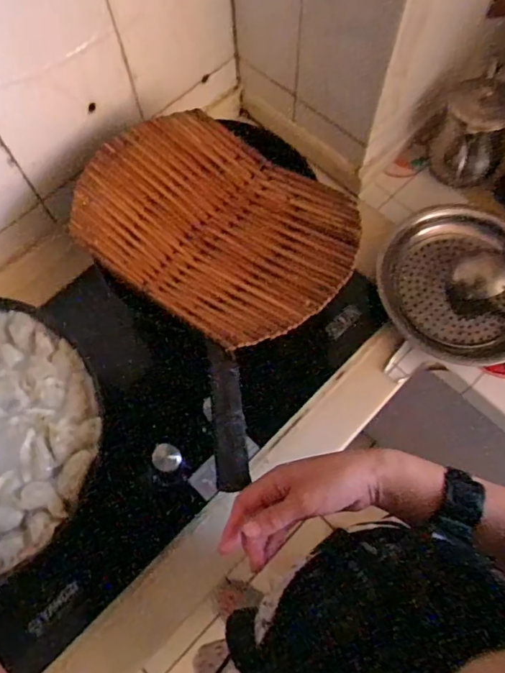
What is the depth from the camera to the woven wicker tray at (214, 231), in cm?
67.3
